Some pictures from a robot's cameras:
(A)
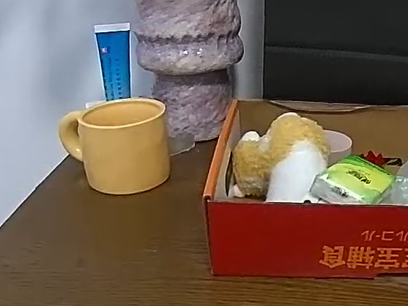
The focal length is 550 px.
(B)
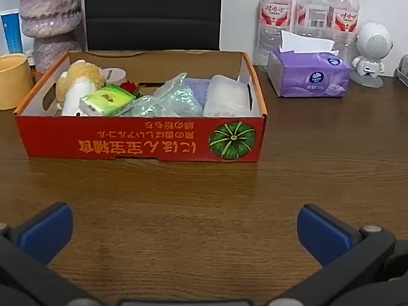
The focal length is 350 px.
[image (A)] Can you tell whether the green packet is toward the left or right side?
right
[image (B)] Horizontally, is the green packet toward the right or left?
left
